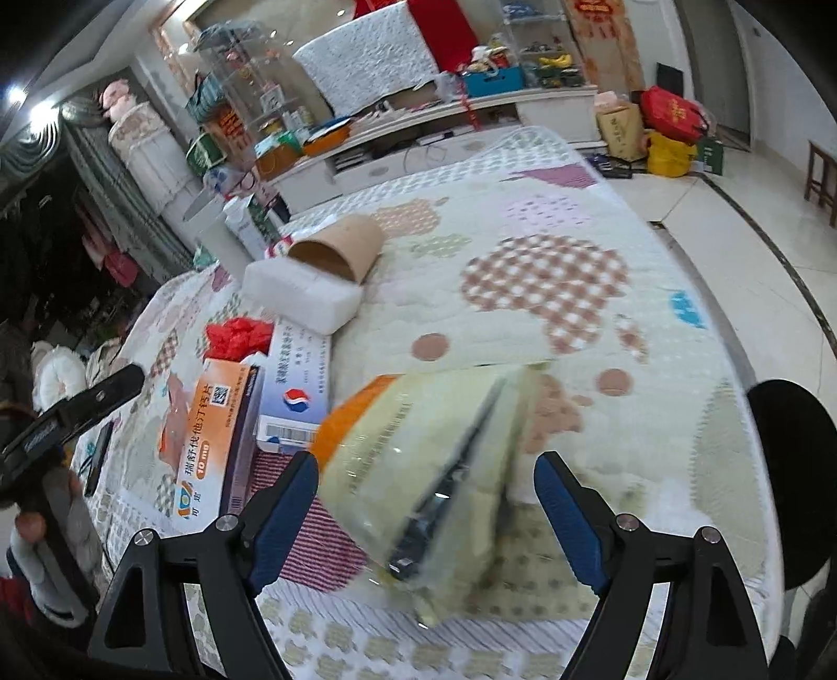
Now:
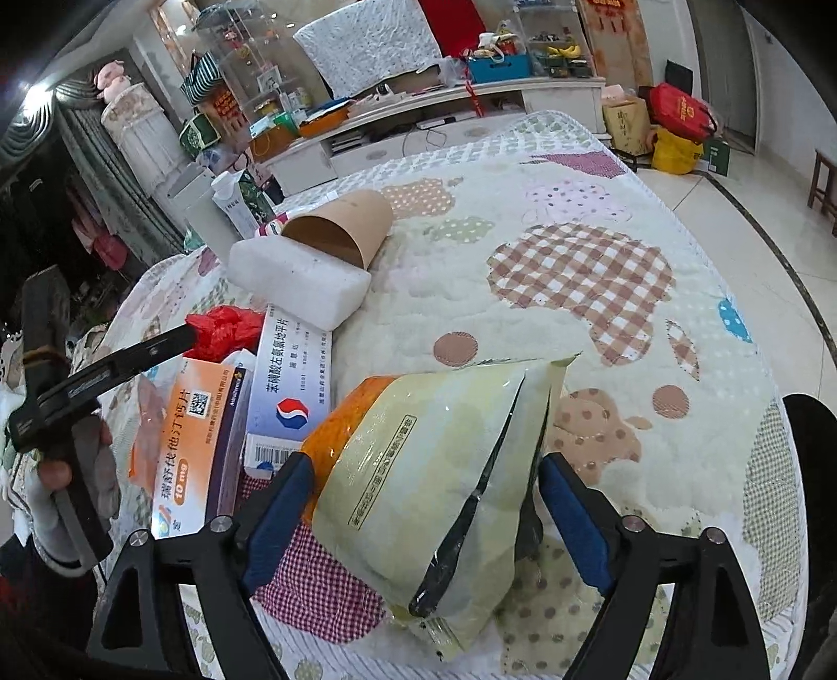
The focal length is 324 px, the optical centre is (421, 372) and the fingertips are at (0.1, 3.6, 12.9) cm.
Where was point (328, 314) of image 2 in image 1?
[327, 321]
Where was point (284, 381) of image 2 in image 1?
[291, 375]
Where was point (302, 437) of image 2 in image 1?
[304, 419]
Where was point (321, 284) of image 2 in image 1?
[320, 298]
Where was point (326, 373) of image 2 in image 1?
[325, 370]
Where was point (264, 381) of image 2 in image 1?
[274, 375]
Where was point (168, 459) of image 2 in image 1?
[192, 441]
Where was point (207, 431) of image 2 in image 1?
[227, 417]
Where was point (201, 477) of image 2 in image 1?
[221, 454]
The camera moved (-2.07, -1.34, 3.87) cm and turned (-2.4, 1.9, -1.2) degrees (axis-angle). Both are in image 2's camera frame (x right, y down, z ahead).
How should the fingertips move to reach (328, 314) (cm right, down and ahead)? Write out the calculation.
In image 1: (327, 321)
Lens distortion: too large to triangulate
Depth by eye ~ 18.2 cm
Right of the camera ~ -5.5 cm
Down from the camera ~ -3.4 cm
From the fingertips = (right, down, depth) - fingertips = (-5.5, -3.4, 18.2) - (0.1, 3.6, 12.9) = (-5.6, -7.0, 5.3) cm
Between the fingers? no
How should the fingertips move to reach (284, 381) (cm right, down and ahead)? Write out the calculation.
In image 1: (291, 375)
Lens distortion: small
With the camera's turn undone = (291, 375) rotated by (2.4, -1.9, 1.2) degrees = (278, 358)
Shift in y = 358 - 381 = -23 px
Pixels from centre = 358 - 372 = -14 px
Depth = (focal length * move down - pixels from centre * move ahead) / shift = (324 * (-1.34) - (-14) * 3.87) / (-23) = (-434.16 - (-54.18)) / (-23) = -379.98 / (-23) = 16.5 cm
Right of the camera ~ -7.4 cm
Down from the camera ~ 0.5 cm
From the fingertips = (right, down, depth) - fingertips = (-7.4, 0.5, 16.5) - (0.1, 3.6, 12.9) = (-7.5, -3.1, 3.6) cm
Between the fingers? no
